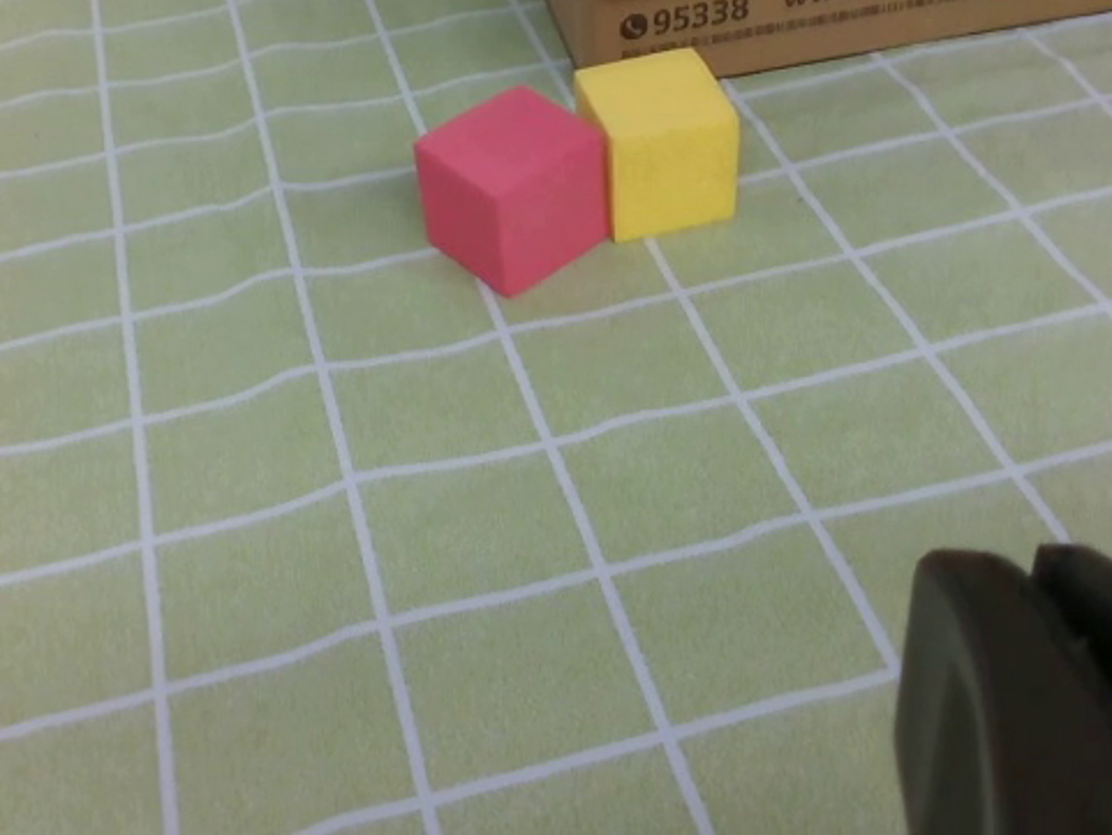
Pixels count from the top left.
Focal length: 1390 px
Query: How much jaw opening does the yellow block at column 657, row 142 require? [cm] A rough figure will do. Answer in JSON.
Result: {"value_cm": 4}
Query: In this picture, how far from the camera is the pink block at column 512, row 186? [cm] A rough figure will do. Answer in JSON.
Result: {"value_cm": 37}
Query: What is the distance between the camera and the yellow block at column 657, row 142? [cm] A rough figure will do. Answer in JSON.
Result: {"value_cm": 39}
